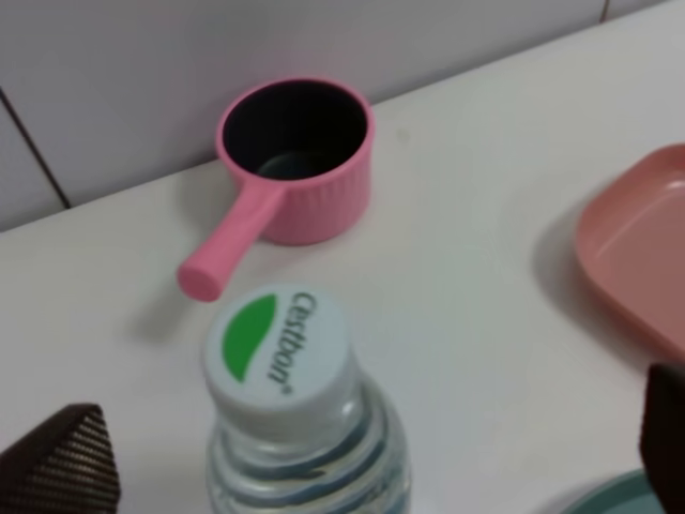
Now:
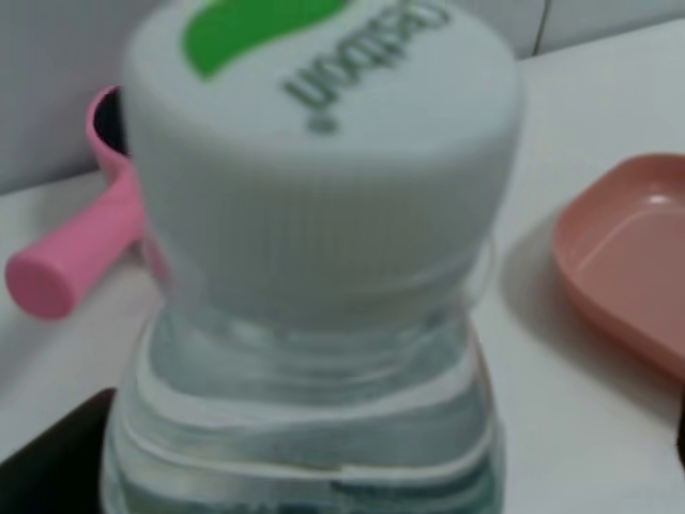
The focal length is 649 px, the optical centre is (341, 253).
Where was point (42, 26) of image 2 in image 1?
[226, 47]
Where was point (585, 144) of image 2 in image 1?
out of view
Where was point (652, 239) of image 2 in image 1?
out of view
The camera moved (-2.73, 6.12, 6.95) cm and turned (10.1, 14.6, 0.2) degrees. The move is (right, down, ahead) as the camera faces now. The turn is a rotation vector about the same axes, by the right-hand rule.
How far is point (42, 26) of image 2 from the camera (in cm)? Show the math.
Match in image 1: (226, 47)
Lens distortion: small
Corrected for the turn = (226, 47) rotated by (-10.1, -14.6, -0.2) degrees = (51, 157)
Disparity in y = 157 − 26 = 131 px
Pixels from centre = 157 − 253 = -96 px
Depth = (focal length × move down − pixels from centre × move ahead) / disparity = (649 × 6.12 − (-96) × 6.95) / 131 = (3971.88 − (-667.2)) / 131 = 4639.08 / 131 = 35.4 cm
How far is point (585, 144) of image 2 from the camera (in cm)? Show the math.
Match in image 1: out of view, so can't triangulate
Depth ≈ 46.6 cm
